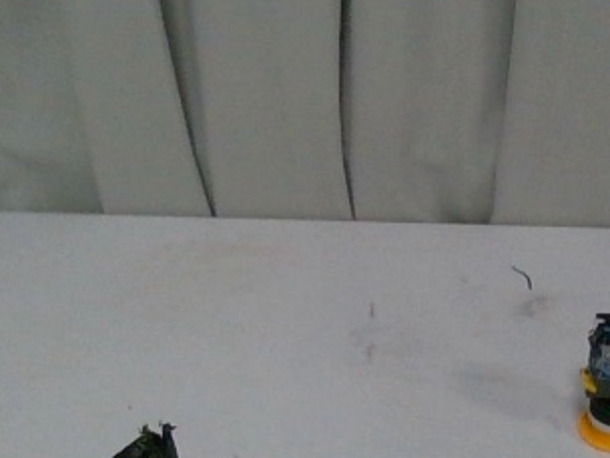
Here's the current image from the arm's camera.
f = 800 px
farther object (the spot at pixel (404, 346) | the spot at pixel (181, 187)):
spot at pixel (181, 187)
depth at the spot at pixel (15, 9) (cm):
64.1
depth reading for the spot at pixel (400, 354) (cm):
53.7
larger camera distance the spot at pixel (470, 5) or the spot at pixel (478, 402):
spot at pixel (470, 5)
